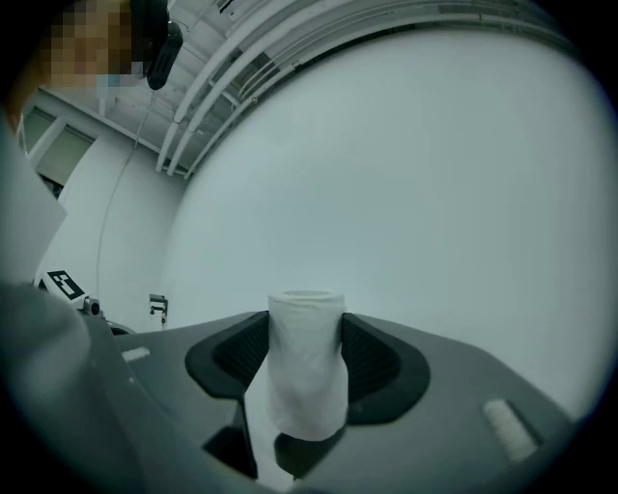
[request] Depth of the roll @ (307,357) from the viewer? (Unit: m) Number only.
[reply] 0.080
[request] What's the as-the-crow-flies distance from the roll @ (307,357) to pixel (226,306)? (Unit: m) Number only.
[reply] 0.225
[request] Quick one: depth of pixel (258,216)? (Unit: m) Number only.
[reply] 0.250
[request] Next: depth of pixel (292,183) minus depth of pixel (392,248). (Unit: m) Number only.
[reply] 0.103
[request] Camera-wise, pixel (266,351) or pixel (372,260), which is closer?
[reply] pixel (266,351)
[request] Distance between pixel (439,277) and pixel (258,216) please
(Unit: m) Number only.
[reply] 0.261
